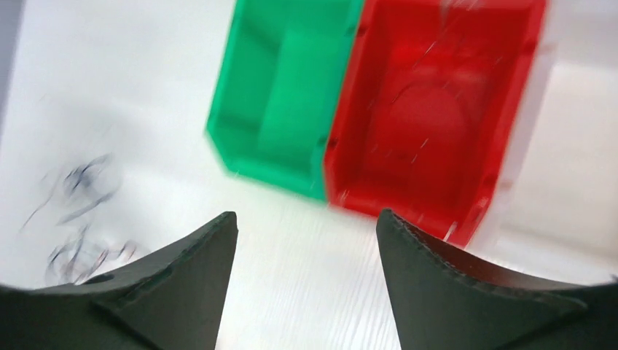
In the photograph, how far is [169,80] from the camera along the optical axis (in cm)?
42.0

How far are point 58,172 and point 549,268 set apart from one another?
660 mm

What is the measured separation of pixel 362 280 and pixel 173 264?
261mm

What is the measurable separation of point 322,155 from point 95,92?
0.421 metres

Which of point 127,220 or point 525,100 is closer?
point 525,100

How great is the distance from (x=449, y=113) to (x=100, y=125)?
0.482 m

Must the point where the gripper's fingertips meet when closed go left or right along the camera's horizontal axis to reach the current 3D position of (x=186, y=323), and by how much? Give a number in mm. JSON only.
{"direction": "left", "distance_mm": 33}

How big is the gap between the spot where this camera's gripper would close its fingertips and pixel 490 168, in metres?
0.142

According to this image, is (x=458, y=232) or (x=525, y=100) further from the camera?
(x=525, y=100)

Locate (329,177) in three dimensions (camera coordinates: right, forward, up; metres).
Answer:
(0.016, 0.265, 0.000)

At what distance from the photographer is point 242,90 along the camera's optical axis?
1.024ft

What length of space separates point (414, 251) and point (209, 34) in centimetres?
39.6

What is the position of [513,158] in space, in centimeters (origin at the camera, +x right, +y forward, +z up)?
(17.3, 26.5, 1.6)

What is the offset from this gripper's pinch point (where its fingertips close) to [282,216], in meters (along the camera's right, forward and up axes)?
(-0.029, 0.202, -0.026)

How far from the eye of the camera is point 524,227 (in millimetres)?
260

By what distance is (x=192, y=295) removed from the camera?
0.091m

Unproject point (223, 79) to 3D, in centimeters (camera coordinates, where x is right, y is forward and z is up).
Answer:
(-8.0, 29.0, 9.0)

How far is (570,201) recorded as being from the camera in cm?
25.0

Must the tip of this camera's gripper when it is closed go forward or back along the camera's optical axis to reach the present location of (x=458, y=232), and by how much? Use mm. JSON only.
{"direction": "forward", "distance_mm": 92}

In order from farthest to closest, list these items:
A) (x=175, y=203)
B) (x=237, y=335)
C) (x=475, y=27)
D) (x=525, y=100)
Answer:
(x=175, y=203), (x=237, y=335), (x=525, y=100), (x=475, y=27)

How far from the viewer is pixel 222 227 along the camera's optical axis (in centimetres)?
12.2

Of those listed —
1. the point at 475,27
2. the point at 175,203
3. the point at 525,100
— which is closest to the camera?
the point at 475,27

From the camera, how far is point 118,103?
0.458 m

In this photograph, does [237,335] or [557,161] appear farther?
[237,335]

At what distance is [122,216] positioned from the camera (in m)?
0.449

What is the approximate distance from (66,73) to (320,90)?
0.448 metres

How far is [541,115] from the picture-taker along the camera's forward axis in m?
0.258
